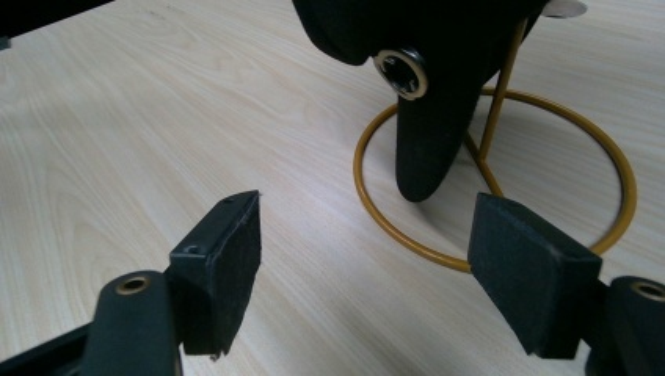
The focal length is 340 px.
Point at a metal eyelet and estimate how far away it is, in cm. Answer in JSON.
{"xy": [400, 74], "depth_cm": 10.9}
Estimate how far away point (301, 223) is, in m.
0.203
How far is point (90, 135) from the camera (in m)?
0.287
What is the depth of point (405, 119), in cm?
12.9
